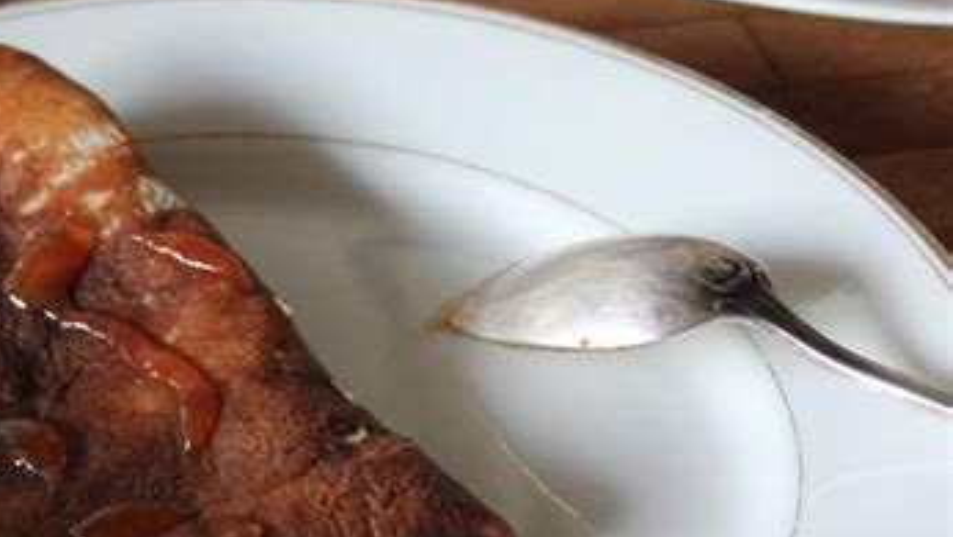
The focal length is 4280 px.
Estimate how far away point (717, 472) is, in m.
0.565
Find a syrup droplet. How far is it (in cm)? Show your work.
Location: (155, 367)
Opposite edges: (72, 307), (216, 419)
Apparent size = √((216 − 72)² + (419 − 307)²) = 182 px
Actual size ≈ 2.4 cm
Distance = focal length × actual size ÷ apparent size = 4280 × 2.4 ÷ 182 = 56.4 cm
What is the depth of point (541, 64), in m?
0.621
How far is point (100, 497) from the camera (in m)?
0.535
